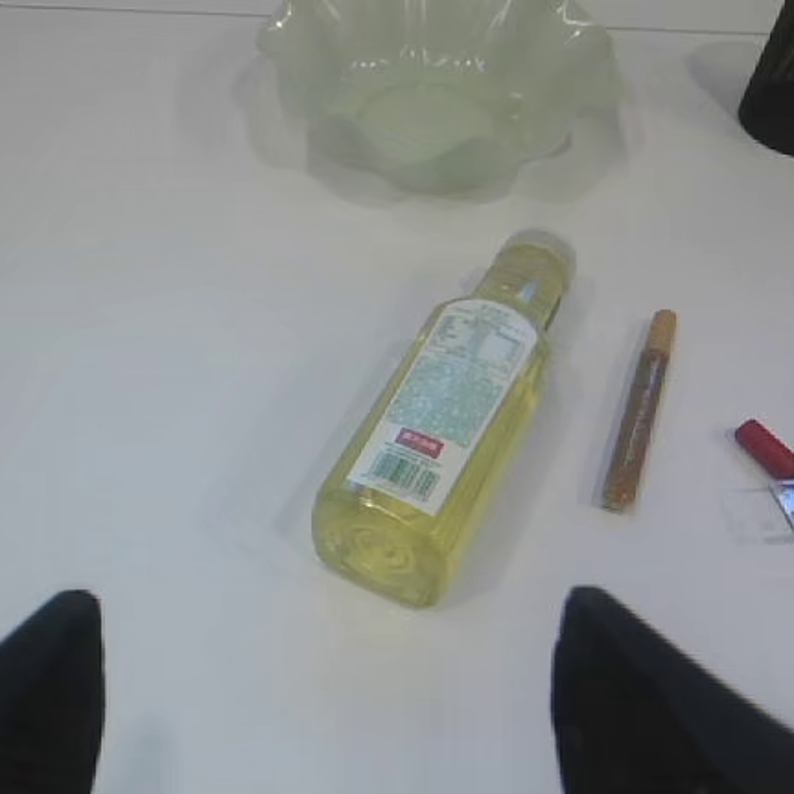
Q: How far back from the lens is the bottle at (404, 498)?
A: 34.5 cm.
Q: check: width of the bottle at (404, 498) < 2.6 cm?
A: no
